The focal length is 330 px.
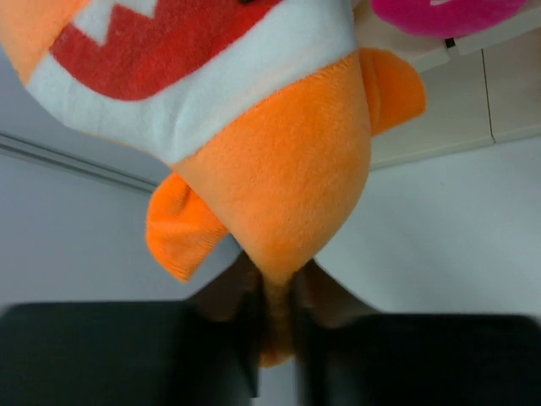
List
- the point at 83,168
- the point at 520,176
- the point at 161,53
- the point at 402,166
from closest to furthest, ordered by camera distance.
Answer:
the point at 161,53
the point at 520,176
the point at 402,166
the point at 83,168

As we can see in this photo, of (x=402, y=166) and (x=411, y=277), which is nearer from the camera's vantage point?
(x=411, y=277)

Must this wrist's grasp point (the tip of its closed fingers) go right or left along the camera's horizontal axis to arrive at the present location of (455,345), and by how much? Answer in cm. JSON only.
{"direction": "right", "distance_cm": 1.6}

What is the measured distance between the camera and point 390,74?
0.384 ft

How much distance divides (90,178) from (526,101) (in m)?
0.768

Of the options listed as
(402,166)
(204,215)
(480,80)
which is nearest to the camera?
(204,215)

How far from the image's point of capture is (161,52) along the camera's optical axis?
0.287 feet

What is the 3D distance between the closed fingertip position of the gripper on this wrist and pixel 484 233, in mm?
414

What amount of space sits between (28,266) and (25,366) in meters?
0.525

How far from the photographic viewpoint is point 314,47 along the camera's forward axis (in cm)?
8.4

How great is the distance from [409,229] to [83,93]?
0.506 m

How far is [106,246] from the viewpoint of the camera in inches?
22.35

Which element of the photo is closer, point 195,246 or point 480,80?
point 195,246

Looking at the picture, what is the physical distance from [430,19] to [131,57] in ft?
0.905

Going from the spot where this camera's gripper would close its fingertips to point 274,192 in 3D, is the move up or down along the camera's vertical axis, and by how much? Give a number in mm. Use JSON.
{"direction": "up", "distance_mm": 22}

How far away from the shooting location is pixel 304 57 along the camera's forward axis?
0.276ft

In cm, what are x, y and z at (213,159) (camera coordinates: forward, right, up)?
(9.3, -1.7, 1.2)

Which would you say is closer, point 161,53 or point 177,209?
point 161,53

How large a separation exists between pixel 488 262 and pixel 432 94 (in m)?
0.272

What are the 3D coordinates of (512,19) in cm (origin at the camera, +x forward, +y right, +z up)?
(27.1, 19.7, 15.2)

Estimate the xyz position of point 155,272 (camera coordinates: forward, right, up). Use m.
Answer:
(0.593, -0.216, -0.125)

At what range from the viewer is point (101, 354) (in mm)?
31

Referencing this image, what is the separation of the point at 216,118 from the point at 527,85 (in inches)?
20.22

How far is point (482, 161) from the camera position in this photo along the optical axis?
0.472 meters

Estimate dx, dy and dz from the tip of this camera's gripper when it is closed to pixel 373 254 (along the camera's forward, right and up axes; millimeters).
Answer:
(400, 163, -65)

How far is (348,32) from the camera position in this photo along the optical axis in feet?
0.294

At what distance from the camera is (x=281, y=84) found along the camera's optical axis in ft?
0.280
